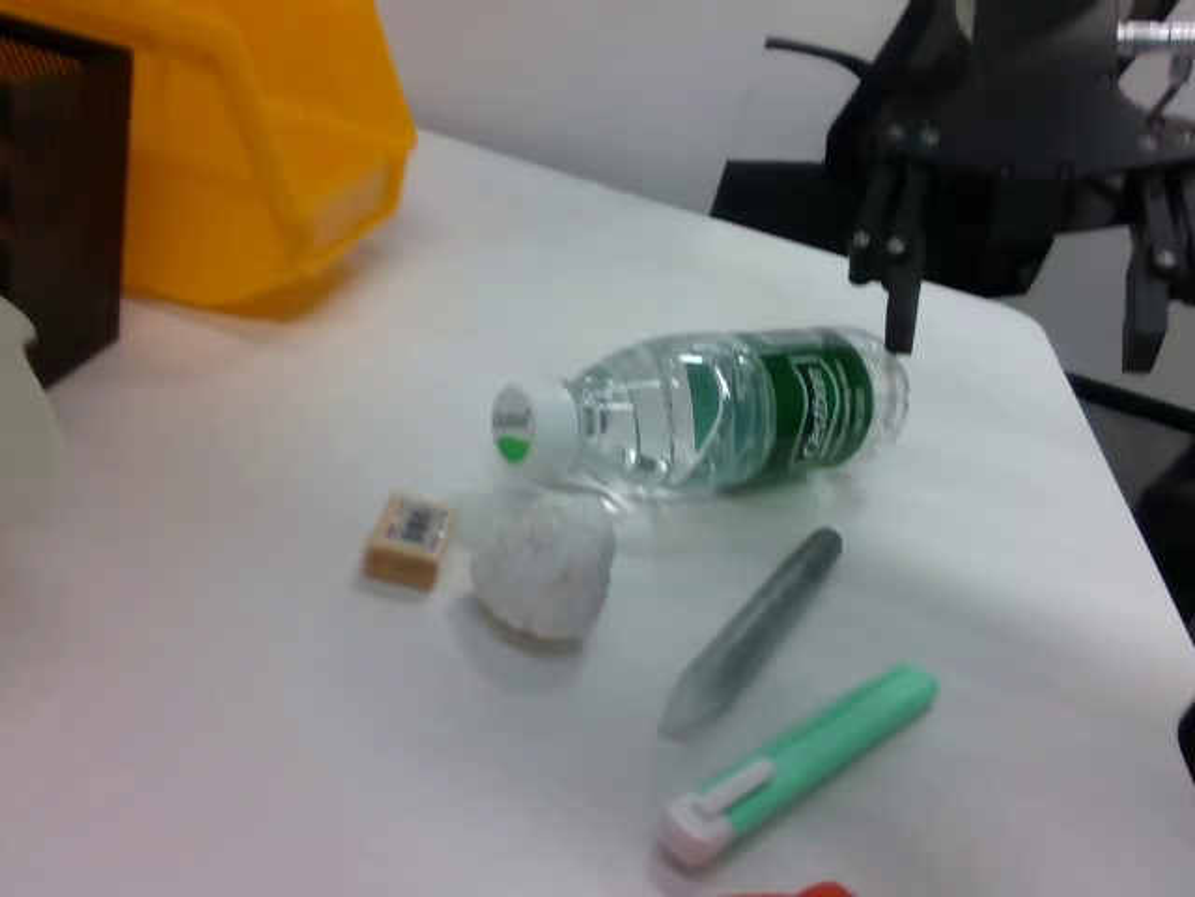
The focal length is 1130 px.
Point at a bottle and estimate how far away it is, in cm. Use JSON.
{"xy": [699, 412], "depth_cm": 40.0}
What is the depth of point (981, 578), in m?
0.440
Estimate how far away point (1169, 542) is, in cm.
137.9
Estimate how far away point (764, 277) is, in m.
0.692
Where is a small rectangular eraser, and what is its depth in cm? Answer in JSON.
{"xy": [407, 541], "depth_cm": 34.3}
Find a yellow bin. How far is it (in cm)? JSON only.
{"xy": [234, 83], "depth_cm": 40.8}
